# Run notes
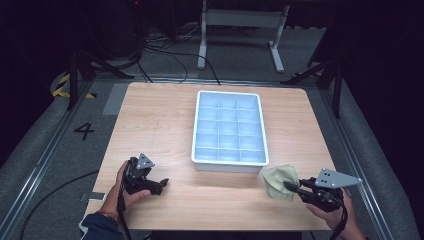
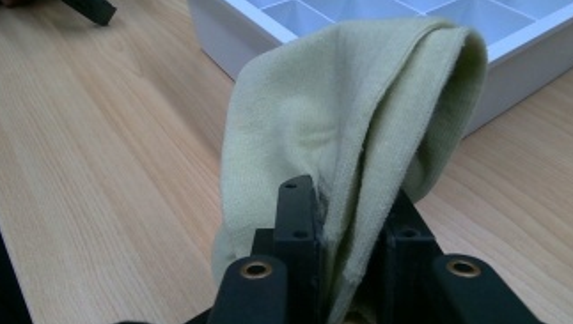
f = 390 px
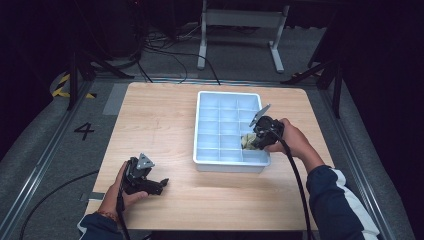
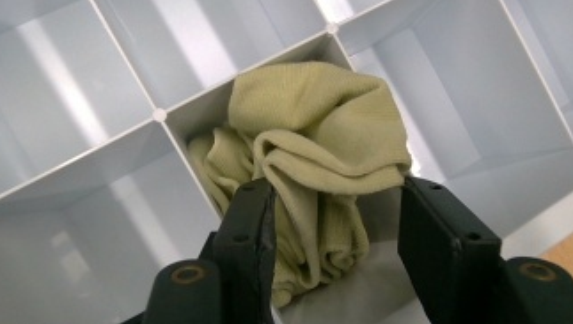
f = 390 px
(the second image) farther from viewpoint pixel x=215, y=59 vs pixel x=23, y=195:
Pixel x=215, y=59
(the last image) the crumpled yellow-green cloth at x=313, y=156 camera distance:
3.6 inches
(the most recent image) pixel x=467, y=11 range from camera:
5.7 inches
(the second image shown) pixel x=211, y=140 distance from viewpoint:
10.6 inches
